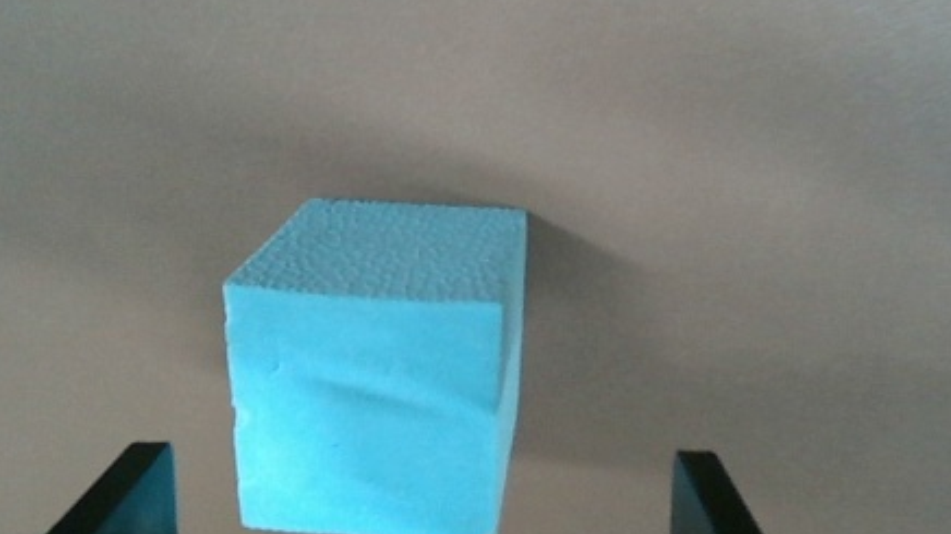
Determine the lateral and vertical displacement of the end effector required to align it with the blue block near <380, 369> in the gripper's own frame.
0.4 in left; 0.8 in up
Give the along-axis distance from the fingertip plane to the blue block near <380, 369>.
0.5 in
